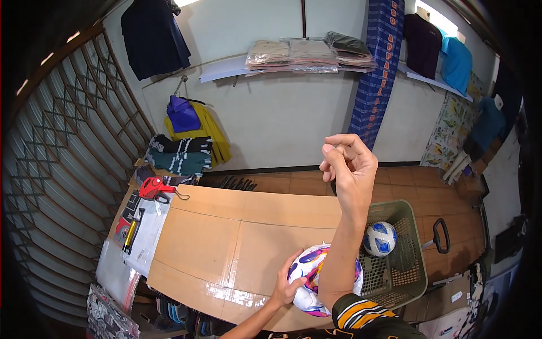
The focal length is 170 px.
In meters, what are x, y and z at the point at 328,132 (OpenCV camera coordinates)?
(0.593, -0.401, 1.594)

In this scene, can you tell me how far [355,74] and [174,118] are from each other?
1556 millimetres

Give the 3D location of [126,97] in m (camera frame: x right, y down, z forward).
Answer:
(-1.537, -0.830, 1.281)

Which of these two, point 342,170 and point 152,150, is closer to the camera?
point 342,170

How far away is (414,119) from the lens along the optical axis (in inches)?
47.70

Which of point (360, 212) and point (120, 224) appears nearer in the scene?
point (360, 212)

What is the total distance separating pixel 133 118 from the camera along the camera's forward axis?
144.6 centimetres

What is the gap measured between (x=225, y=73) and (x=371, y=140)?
1348 millimetres

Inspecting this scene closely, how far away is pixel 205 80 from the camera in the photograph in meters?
1.033

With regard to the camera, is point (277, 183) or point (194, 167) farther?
point (277, 183)

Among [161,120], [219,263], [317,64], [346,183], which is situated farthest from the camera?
[161,120]

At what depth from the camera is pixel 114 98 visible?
1.131 m

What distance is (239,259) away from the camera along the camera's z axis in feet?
1.758

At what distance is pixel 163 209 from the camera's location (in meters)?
0.702

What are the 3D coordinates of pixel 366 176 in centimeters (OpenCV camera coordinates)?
(13.9, 0.4, 21.5)

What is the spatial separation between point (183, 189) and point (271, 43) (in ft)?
3.755

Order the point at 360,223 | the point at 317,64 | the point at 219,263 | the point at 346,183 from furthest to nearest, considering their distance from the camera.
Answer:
the point at 317,64 > the point at 219,263 > the point at 360,223 > the point at 346,183

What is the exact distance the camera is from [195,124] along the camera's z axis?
4.198 ft

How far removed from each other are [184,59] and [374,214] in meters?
1.575

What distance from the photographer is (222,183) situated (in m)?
1.063

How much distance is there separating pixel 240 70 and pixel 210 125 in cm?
56.4

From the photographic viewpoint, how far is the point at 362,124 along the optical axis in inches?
46.04

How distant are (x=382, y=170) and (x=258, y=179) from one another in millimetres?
1497
